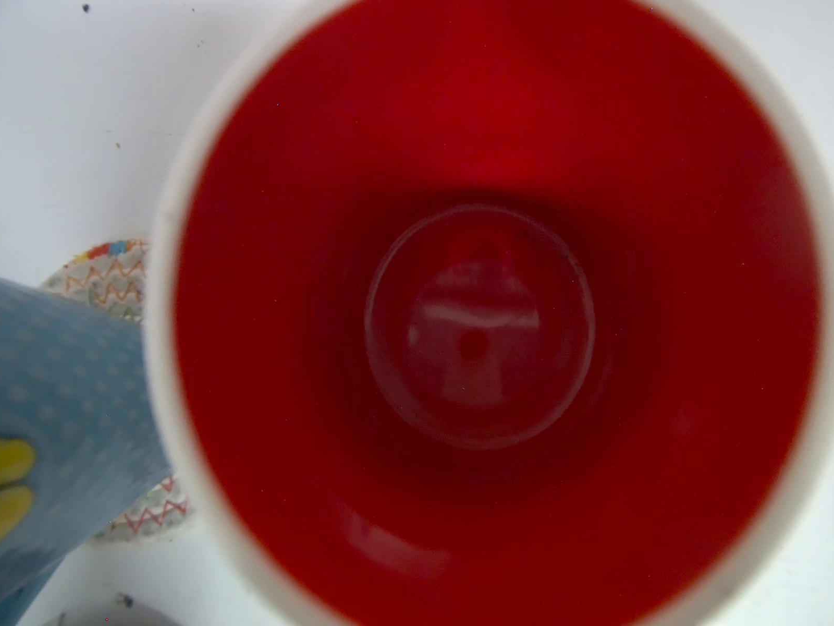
lateral move to align with the light blue cup @ column 50, row 405 (metres) = left 0.085
tool-frame planar gripper move to the beige woven coaster @ column 115, row 277 (metres) = left 0.131; up 0.037
the beige woven coaster @ column 115, row 277 along-axis distance ahead of gripper (metres) = 0.063
the light blue cup @ column 50, row 405 vert. offset from the gripper axis, wrist cam (metres) = up 0.038
